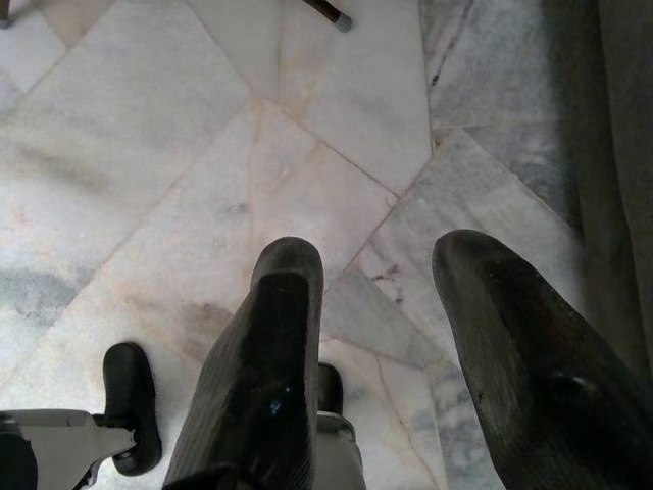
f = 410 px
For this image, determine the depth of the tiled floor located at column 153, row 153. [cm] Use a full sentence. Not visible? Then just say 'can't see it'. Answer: The distance from the camera to the tiled floor located at column 153, row 153 is 69.1 centimetres.
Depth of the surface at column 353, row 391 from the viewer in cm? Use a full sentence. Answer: The range from the camera to the surface at column 353, row 391 is 63.8 centimetres.
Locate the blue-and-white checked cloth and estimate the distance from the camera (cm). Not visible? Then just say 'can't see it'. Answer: can't see it
